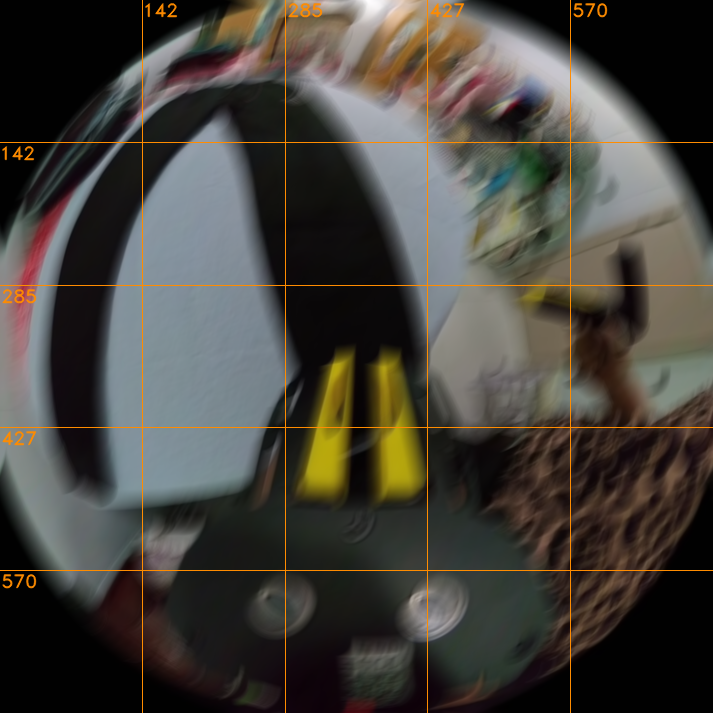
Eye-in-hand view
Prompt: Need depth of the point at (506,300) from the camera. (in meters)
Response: approx. 1.51 m

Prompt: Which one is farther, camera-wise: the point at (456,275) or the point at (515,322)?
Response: the point at (515,322)

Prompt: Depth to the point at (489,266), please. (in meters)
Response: approx. 1.43 m

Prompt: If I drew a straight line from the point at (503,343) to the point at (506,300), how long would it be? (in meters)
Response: approx. 0.41 m

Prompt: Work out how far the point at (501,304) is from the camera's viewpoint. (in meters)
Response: approx. 1.47 m

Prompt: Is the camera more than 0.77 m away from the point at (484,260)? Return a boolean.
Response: true

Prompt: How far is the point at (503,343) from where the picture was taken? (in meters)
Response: approx. 1.44 m

